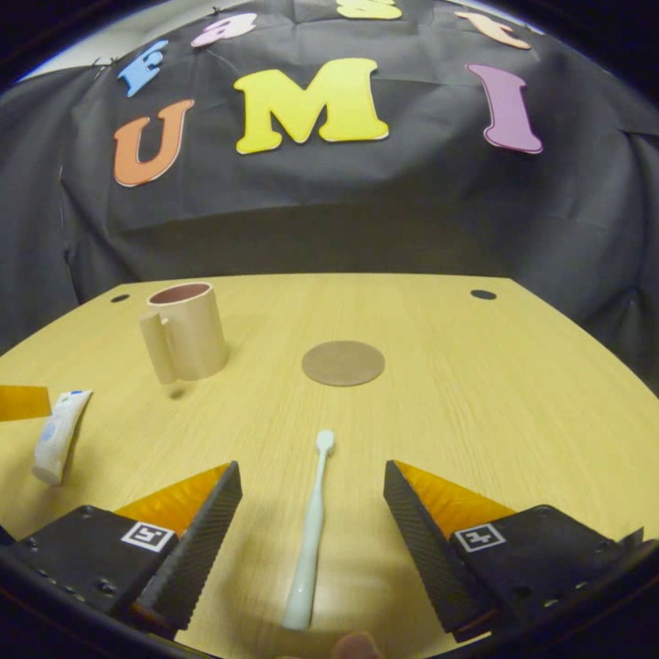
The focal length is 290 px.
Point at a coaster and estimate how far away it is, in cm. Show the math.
Pixel: (344, 361)
Endpoints: (301, 363), (384, 363)
Size in pixels = 384 − 301 = 83 px
Actual size ≈ 9.2 cm
Distance from the camera = focal length × actual size ÷ size in pixels = 290 × 9.2 ÷ 83 = 32.1 cm
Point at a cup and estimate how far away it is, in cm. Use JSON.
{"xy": [185, 331], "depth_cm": 27.6}
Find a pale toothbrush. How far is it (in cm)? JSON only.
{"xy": [308, 535], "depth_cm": 13.3}
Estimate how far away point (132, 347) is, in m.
0.40
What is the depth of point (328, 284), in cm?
59.7
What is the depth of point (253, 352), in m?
0.36
